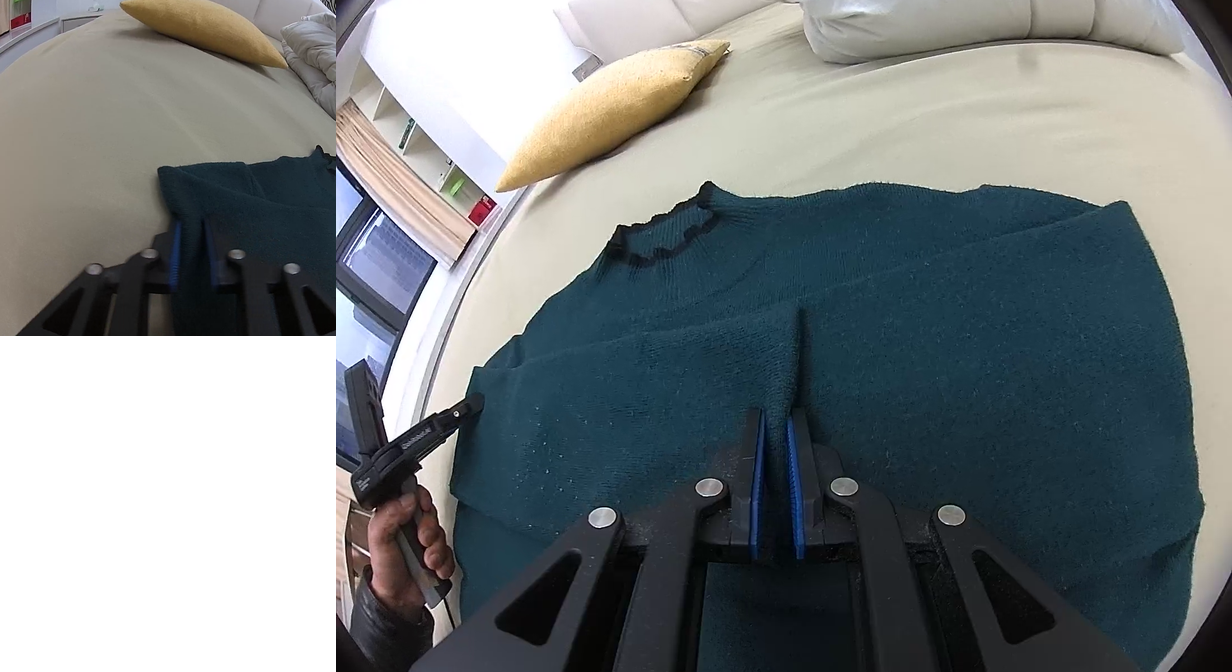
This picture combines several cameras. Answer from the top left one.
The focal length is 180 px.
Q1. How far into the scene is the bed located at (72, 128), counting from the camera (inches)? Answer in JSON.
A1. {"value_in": 6.1}

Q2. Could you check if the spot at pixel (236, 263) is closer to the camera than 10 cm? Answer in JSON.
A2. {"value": true}

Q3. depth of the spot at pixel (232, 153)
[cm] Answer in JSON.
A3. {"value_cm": 16.9}

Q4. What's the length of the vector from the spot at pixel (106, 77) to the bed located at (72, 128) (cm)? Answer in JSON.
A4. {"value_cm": 10.5}

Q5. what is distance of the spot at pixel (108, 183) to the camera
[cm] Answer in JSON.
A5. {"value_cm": 13.1}

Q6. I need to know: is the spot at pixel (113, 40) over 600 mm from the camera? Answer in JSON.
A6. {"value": false}

